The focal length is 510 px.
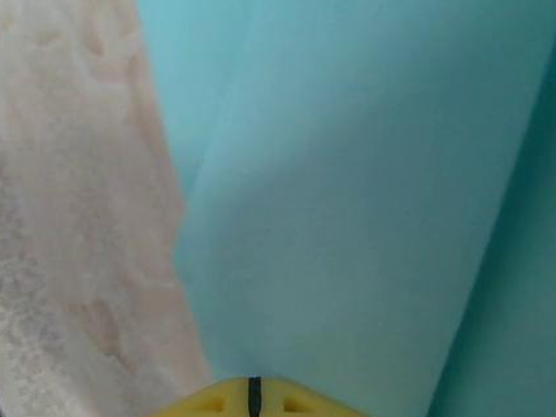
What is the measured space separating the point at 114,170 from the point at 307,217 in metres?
0.078

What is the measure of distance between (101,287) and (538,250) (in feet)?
0.501

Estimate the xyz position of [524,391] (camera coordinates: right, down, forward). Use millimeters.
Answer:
(30, 22, 62)

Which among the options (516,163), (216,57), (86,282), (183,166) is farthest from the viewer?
(86,282)

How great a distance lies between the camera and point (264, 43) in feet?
0.255

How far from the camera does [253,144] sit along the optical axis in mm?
84

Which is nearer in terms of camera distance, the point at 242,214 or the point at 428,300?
the point at 428,300

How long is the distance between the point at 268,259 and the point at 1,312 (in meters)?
0.377

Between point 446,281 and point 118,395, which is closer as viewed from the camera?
point 446,281

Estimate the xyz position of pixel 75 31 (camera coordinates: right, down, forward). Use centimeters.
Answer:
(-5.4, -4.7, 13.4)

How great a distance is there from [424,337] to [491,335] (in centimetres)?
1.0

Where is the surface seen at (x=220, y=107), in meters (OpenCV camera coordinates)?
(-0.010, -0.018, 0.091)

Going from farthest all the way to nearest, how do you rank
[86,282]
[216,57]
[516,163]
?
[86,282] → [216,57] → [516,163]

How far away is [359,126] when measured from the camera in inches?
2.75

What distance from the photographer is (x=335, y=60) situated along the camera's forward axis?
69 mm

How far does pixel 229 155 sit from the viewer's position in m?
0.090

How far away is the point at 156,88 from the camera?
10.9 cm

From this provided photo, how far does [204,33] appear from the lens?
0.089 meters

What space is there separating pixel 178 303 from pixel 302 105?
0.074 m

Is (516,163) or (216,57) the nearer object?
(516,163)

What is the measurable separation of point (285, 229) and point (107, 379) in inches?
6.14

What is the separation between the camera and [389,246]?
0.236ft

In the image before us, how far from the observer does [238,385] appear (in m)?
0.085
